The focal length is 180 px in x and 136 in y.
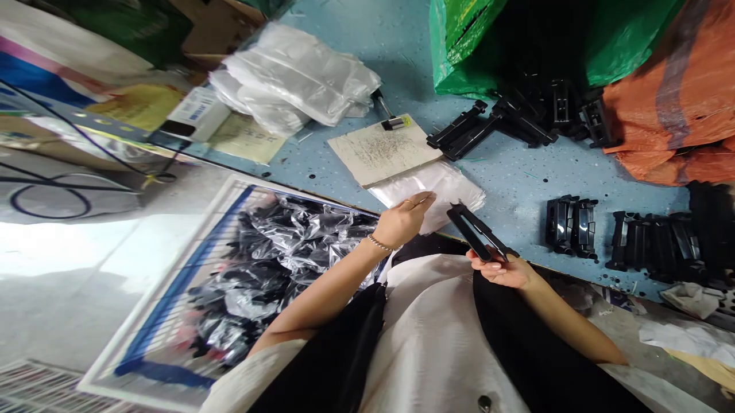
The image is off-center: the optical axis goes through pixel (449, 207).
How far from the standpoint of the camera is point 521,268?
1.017 ft

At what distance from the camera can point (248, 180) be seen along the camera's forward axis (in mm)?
606

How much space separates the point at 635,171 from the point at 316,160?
718 millimetres

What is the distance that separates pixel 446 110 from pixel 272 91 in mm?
333

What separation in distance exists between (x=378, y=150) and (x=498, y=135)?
28.0 cm

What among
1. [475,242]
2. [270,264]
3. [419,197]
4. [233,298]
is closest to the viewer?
[475,242]

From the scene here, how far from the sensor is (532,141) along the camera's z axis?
1.399ft

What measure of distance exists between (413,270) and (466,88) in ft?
1.888

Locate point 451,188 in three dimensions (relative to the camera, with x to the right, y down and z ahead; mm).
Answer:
(5, -54, 390)

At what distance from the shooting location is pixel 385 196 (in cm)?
38.0

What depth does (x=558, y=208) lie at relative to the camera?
1.264ft

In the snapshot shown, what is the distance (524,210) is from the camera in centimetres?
41.3

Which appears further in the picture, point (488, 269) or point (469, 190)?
point (469, 190)

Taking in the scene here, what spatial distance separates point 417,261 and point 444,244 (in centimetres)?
8.5

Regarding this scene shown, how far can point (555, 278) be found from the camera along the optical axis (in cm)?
80.4

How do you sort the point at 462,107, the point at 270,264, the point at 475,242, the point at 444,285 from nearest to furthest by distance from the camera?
the point at 475,242 → the point at 444,285 → the point at 462,107 → the point at 270,264

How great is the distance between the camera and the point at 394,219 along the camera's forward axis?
0.979 feet

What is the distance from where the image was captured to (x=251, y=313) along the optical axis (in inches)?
22.31

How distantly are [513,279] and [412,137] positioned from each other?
1.379ft

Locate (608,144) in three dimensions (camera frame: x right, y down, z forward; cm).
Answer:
(35.8, -18.7, 40.8)

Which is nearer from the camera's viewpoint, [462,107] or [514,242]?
[514,242]

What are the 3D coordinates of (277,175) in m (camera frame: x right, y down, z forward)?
(-0.364, -0.089, 0.384)

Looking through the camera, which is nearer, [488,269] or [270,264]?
[488,269]
